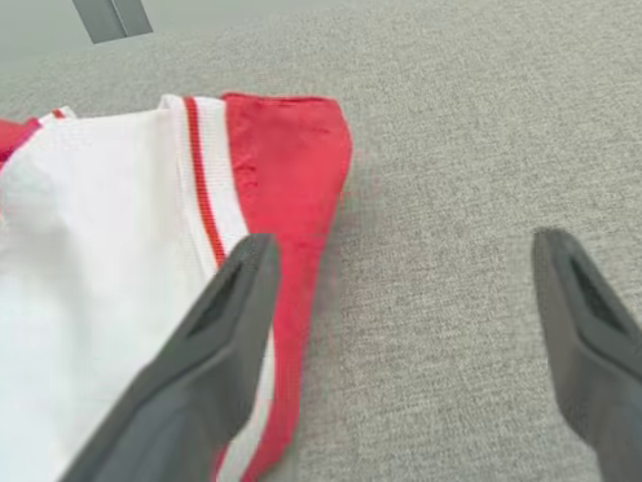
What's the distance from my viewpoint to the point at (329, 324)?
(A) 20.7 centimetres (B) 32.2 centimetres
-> A
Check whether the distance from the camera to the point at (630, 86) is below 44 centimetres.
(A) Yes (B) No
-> A
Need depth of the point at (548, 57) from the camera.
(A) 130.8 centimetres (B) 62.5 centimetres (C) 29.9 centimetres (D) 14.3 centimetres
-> C
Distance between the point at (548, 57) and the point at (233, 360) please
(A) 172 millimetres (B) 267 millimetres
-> B
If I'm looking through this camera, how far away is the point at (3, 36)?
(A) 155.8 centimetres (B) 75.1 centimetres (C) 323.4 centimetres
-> B
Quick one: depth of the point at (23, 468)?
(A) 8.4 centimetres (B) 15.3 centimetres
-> B
